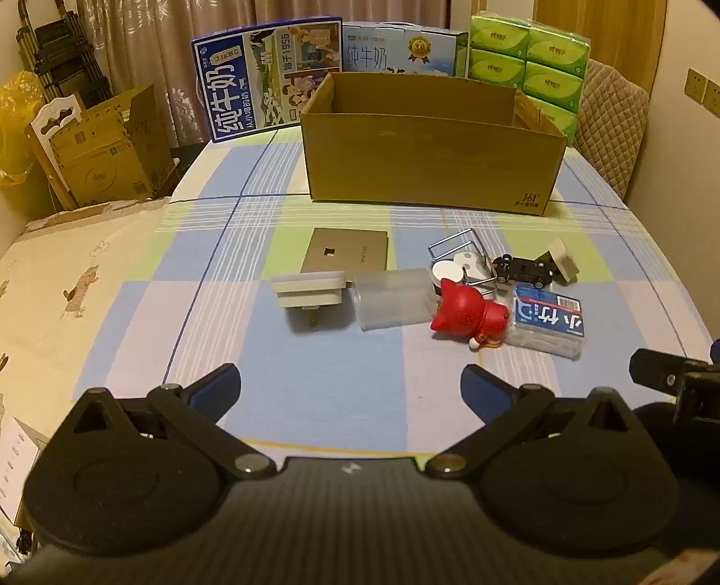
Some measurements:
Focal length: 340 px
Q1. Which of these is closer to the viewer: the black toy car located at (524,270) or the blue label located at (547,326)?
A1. the blue label

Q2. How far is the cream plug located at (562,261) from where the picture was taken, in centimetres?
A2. 31.6 cm

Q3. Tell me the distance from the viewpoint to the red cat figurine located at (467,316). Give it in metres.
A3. 0.277 m

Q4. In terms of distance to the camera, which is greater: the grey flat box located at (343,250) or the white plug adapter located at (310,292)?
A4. the grey flat box

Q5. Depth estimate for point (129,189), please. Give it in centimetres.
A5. 103.0 cm

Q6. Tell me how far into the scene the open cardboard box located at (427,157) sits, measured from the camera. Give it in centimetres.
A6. 37.8 cm

